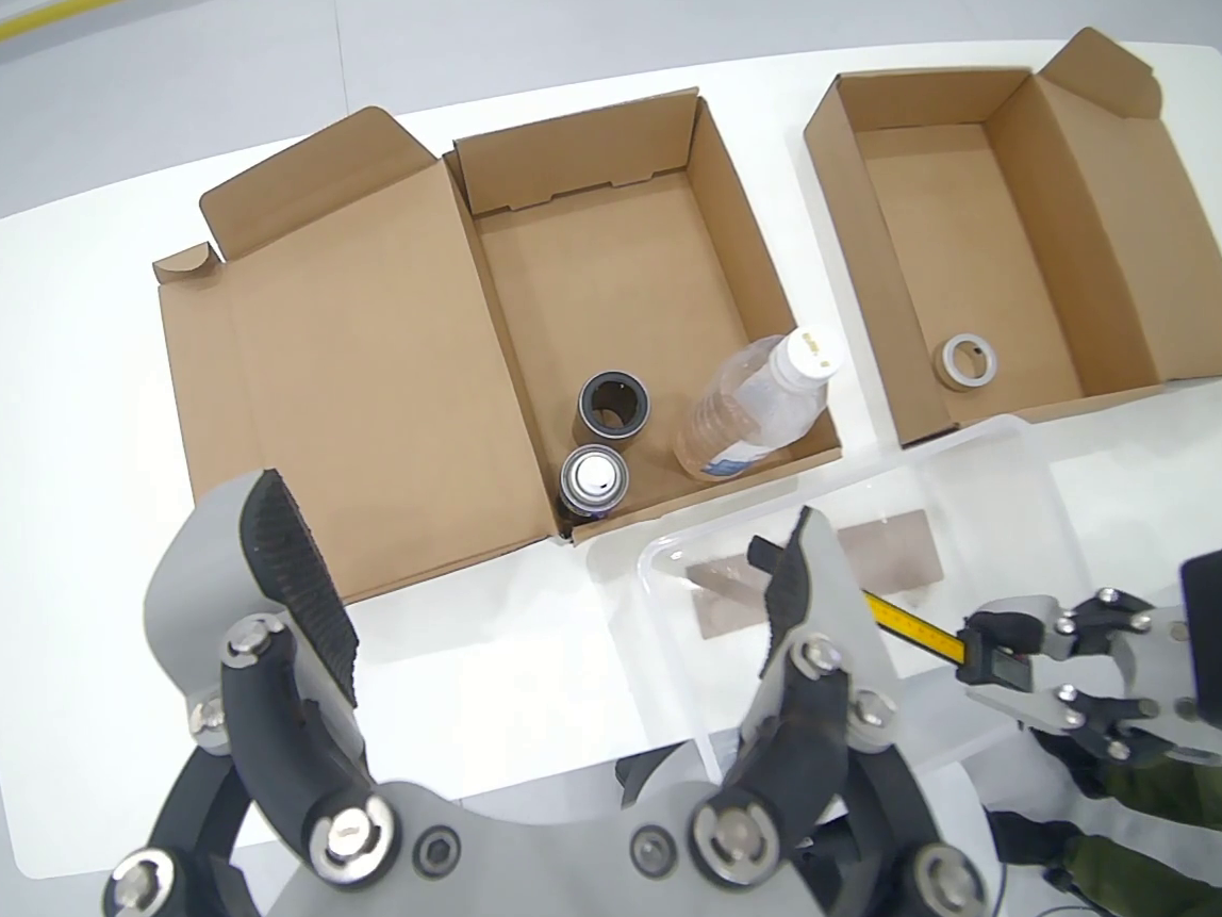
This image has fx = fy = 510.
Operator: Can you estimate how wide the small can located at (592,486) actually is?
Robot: The small can located at (592,486): about 4.3 cm.
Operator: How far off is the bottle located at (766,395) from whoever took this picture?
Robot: It's 27.8 cm away.
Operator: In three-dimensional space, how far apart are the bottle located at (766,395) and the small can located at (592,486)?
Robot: It's about 11.4 cm.
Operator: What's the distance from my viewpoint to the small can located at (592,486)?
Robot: Looks like 32.1 cm.
